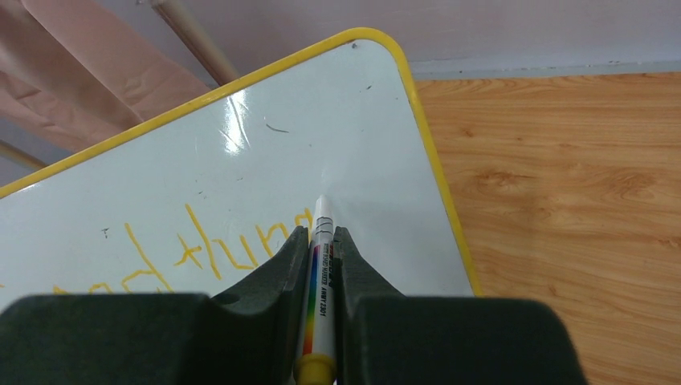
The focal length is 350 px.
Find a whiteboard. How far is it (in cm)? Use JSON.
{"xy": [161, 216], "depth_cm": 21.8}
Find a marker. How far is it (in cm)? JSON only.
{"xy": [316, 364], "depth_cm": 7.5}
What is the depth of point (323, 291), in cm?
9.9
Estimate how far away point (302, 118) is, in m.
0.198
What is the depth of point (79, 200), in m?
0.216
